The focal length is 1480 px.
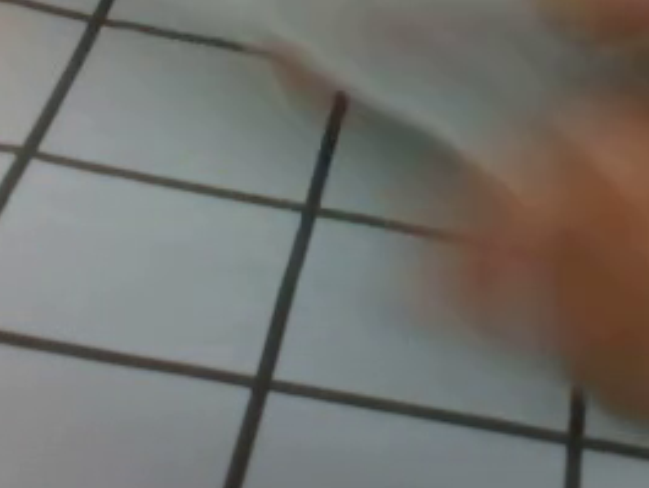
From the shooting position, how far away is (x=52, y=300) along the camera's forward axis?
0.737ft

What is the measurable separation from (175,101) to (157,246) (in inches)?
1.36

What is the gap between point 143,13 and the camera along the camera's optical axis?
27.5 cm

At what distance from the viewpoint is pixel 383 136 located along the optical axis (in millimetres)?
256

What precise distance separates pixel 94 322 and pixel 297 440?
0.117 ft

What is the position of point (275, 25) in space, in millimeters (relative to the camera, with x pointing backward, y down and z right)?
(-269, -40, -9)

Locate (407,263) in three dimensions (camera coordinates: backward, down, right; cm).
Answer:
(-23.6, 0.3, 1.3)

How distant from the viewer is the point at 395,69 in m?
0.26

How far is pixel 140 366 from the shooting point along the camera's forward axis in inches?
8.56

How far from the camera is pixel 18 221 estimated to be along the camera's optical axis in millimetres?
235

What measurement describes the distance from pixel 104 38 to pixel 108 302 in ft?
0.21

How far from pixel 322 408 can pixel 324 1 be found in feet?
0.27

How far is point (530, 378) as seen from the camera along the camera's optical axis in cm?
22.2

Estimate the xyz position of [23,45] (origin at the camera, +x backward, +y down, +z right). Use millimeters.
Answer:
(-265, -35, -52)

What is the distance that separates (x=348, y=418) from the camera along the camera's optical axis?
0.702 ft

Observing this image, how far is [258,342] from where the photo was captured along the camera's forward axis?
222 mm
